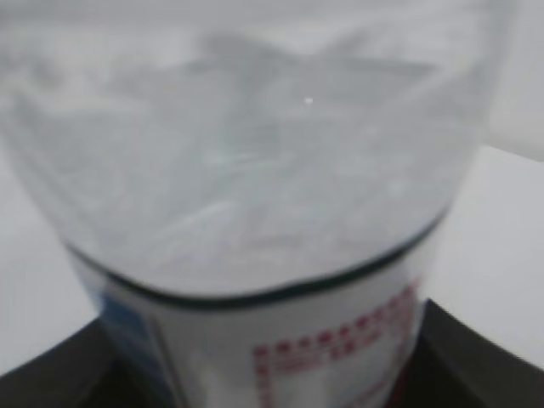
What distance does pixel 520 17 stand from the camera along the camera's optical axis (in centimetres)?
32.2

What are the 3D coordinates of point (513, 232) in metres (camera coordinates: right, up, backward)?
(0.160, -0.029, -0.281)

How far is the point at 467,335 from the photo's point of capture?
0.253 feet

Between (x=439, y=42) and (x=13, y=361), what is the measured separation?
1.251 ft

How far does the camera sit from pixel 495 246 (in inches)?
10.70

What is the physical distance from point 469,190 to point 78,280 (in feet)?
0.918

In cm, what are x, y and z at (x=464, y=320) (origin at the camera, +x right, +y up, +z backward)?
(10.4, -7.2, -22.9)

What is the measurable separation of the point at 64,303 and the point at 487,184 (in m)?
0.306

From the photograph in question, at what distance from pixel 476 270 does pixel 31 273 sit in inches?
10.85

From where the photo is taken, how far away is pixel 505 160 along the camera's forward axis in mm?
349

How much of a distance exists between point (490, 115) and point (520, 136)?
0.030 m

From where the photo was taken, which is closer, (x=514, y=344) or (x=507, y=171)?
(x=514, y=344)

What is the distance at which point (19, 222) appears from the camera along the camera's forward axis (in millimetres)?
303

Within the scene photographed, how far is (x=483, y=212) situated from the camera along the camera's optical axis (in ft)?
0.979

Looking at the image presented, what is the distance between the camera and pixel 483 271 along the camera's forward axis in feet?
0.837

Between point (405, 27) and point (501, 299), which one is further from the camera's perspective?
point (405, 27)

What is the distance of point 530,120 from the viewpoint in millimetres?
353

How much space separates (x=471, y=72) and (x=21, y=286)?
375 mm

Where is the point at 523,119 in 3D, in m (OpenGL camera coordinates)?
(0.211, 0.058, -0.356)

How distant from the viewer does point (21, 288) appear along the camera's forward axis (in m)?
0.254
